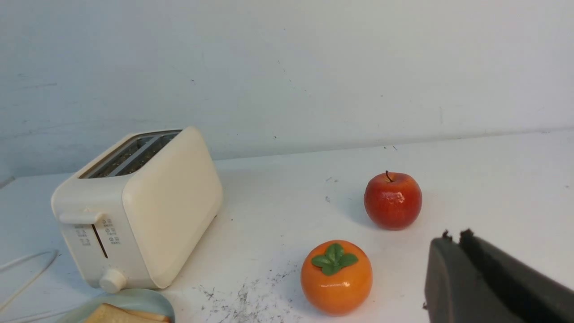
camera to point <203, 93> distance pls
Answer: I'd estimate 0.879 meters.
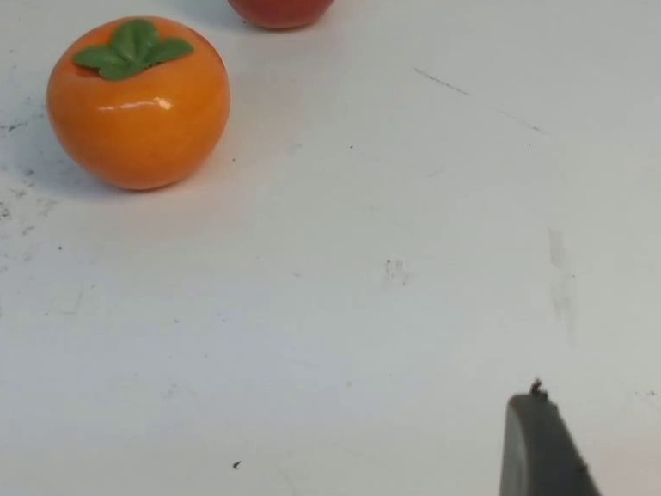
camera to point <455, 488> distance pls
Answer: I'd estimate 0.246 meters.
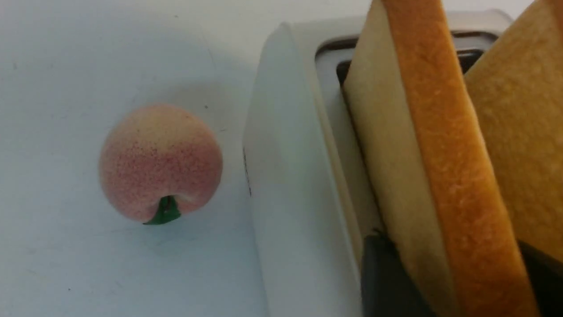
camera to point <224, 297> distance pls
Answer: I'd estimate 0.284 meters.
